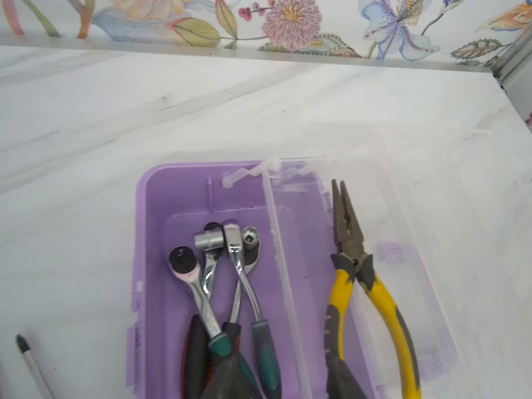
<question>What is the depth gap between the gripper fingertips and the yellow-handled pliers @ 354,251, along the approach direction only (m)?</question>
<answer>about 0.123m</answer>
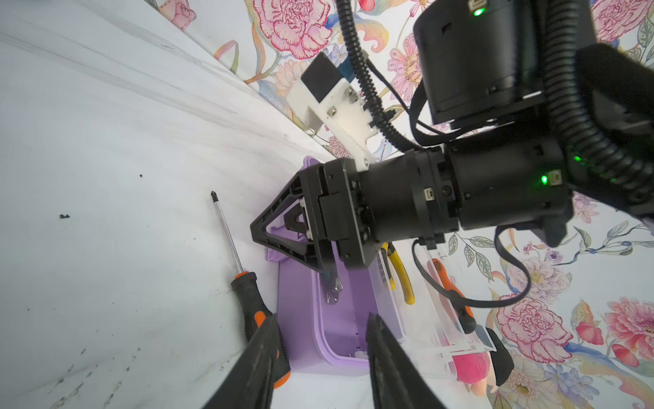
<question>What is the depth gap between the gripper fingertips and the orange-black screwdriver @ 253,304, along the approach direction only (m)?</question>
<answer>about 0.093m</answer>
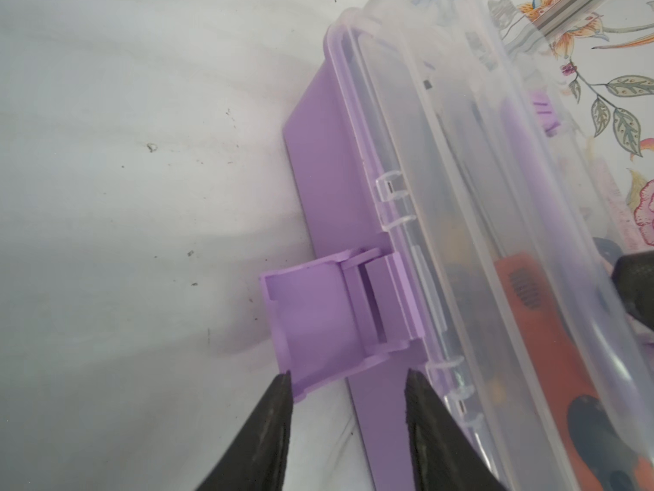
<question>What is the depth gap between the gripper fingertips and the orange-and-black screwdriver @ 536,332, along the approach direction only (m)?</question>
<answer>about 0.014m</answer>
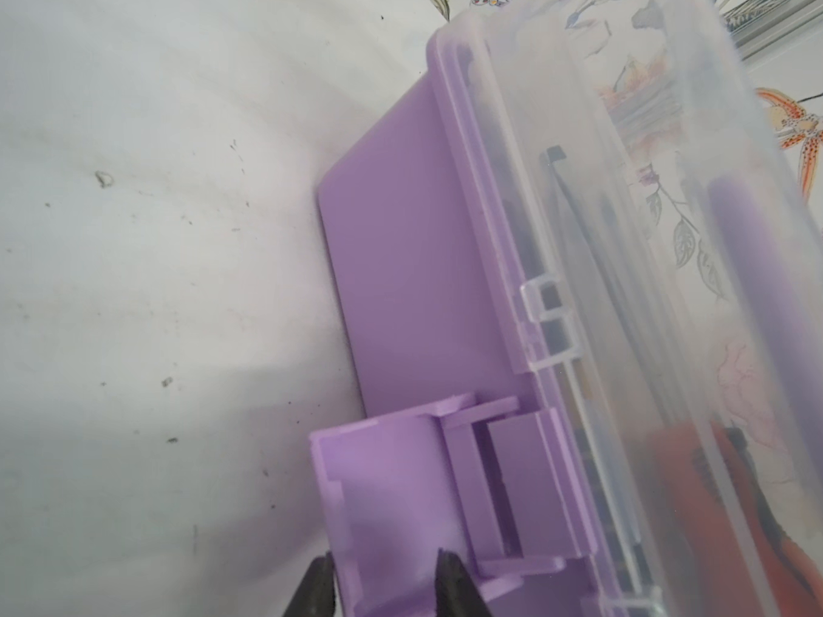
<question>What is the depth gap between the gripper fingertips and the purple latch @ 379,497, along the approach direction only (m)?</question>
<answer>about 0.014m</answer>
